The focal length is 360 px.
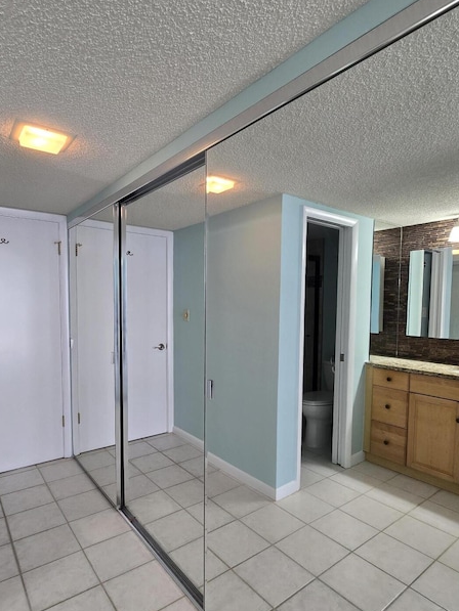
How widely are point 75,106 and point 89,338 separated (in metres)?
2.37

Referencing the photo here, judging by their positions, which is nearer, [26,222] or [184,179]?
[184,179]

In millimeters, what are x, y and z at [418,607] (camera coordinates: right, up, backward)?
(647, -1038, -1196)

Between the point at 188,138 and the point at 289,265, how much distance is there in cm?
97

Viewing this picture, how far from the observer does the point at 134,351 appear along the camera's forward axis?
3745mm

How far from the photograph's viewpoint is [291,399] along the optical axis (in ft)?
7.97

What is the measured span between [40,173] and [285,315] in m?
1.78

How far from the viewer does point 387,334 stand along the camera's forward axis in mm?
1570

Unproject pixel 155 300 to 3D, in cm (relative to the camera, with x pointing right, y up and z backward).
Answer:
(-80, 4, -387)

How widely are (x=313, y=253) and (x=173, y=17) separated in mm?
1725

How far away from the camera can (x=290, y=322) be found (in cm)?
237

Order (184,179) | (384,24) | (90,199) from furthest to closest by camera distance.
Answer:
(90,199) → (184,179) → (384,24)

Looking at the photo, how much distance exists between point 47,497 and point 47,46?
2838 mm

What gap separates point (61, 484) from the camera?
287cm

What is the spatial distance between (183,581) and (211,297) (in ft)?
5.09

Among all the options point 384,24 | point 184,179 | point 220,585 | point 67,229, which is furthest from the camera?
point 67,229

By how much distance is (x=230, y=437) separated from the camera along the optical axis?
246 cm

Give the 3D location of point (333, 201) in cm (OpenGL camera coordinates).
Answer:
(57, 56, -203)

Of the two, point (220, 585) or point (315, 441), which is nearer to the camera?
point (220, 585)

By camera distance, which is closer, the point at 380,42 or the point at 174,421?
the point at 380,42

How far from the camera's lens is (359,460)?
1.71 meters

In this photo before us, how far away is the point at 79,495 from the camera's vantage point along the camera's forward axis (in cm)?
271

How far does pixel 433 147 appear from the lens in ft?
4.29
